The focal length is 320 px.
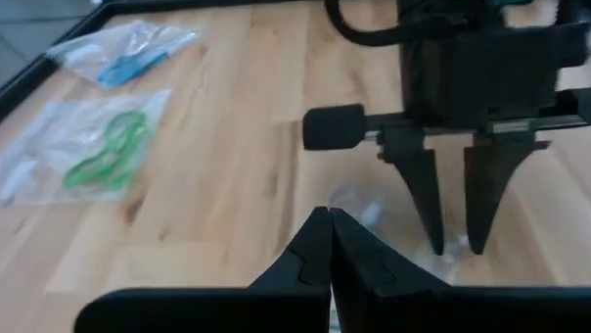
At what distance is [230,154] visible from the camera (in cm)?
30.3

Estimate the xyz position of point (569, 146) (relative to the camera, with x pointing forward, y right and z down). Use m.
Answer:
(0.270, 0.239, -0.017)

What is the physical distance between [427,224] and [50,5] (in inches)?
152.18

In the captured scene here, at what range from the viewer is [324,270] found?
0.208 feet

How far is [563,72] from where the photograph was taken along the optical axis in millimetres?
339

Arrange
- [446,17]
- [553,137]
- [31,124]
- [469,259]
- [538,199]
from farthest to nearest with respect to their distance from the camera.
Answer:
1. [31,124]
2. [553,137]
3. [538,199]
4. [469,259]
5. [446,17]

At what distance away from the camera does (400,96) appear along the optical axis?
0.339 metres

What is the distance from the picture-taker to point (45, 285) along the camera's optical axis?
227 mm

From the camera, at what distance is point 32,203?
0.925ft

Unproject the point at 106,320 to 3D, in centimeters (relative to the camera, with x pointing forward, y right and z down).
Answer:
(3.5, -2.1, 1.7)

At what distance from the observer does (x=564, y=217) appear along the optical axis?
0.226 meters

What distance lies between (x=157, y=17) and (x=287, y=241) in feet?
1.654

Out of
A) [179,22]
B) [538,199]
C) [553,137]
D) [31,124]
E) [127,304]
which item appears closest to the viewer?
[127,304]

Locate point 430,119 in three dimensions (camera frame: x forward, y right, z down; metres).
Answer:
(0.179, 0.076, -0.026)

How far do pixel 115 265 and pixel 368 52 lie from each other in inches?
14.21

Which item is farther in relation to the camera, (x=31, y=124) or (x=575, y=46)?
(x=31, y=124)

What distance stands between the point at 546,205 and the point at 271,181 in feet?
0.706

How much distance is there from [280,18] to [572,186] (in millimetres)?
433

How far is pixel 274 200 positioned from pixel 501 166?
0.162 meters

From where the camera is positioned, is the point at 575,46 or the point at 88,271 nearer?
the point at 575,46

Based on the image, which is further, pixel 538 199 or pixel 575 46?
pixel 538 199

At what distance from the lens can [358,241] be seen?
0.254ft

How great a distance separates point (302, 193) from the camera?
0.264 m
